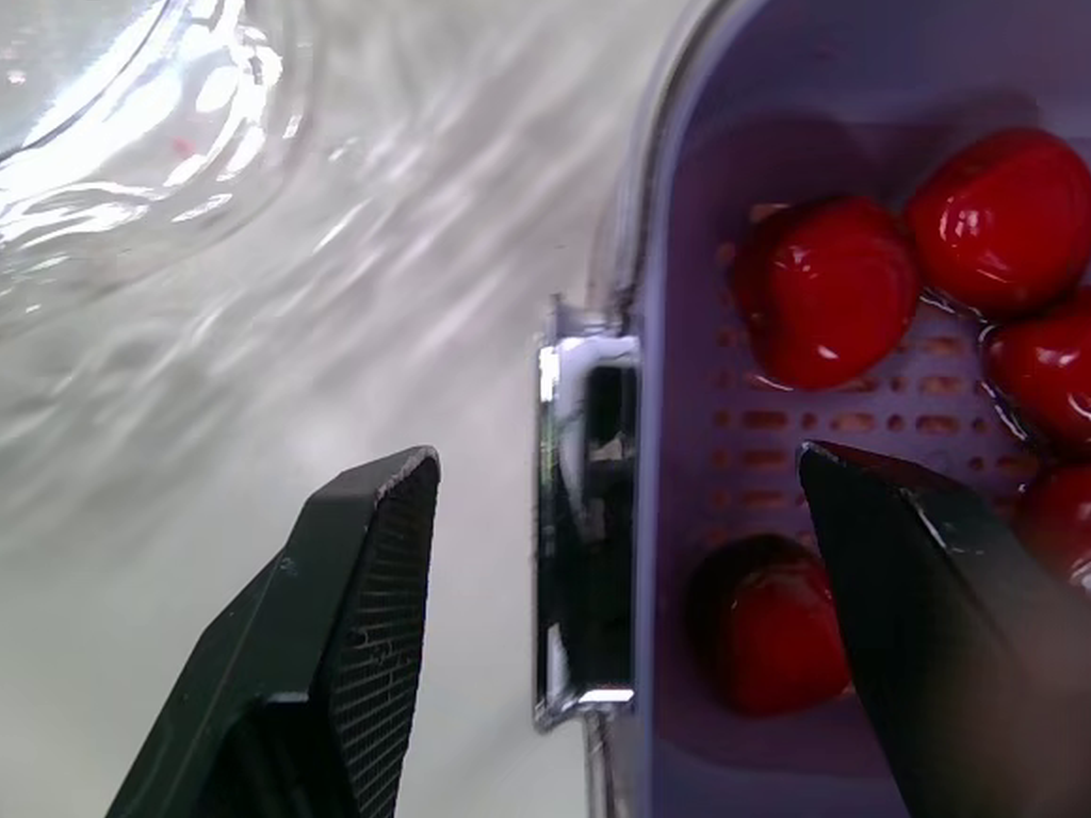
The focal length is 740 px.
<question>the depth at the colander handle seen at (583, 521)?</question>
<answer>8.2cm, roughly.</answer>
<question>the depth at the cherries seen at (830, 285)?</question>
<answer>12.2cm, roughly.</answer>
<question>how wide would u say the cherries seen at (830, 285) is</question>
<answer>Approximately 2.9cm.</answer>
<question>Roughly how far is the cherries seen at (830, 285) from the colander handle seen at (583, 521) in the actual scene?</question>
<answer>approx 6.7cm</answer>
